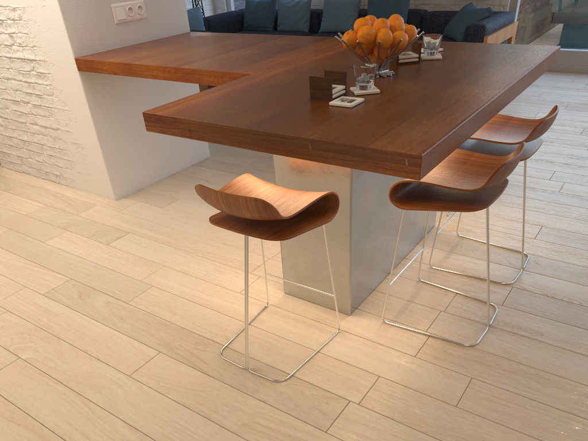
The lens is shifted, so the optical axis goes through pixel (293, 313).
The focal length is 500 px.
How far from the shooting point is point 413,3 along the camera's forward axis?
627cm

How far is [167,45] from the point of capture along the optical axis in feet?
10.5

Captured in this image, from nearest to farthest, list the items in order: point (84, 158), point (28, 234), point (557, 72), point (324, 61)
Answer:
point (324, 61) → point (28, 234) → point (84, 158) → point (557, 72)

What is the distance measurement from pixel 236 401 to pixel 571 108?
4.51 metres

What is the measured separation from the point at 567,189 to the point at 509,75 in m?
1.55

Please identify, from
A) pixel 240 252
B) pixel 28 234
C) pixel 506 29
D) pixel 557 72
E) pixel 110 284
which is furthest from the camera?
pixel 557 72

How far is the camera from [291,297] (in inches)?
96.9

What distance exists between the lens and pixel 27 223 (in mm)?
3335

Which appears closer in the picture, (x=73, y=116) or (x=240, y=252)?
(x=240, y=252)

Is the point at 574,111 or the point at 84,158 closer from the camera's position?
the point at 84,158

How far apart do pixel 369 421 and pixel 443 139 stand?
0.98 meters

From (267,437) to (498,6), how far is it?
6168 millimetres

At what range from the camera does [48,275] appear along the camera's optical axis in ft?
9.10

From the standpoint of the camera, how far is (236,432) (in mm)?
1802

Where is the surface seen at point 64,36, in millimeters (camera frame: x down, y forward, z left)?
(-1637, 2955, 1358)

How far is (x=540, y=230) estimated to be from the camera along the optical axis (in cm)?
286

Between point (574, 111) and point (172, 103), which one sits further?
point (574, 111)

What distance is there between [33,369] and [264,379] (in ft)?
3.31

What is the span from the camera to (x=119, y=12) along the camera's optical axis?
3.14 metres

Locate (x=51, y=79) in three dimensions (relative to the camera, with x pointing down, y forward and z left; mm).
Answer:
(-1515, 3237, 1565)

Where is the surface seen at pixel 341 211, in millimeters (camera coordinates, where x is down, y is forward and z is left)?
(-416, 2027, -192)

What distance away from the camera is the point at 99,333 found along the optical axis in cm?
232

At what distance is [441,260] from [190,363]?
4.65 ft
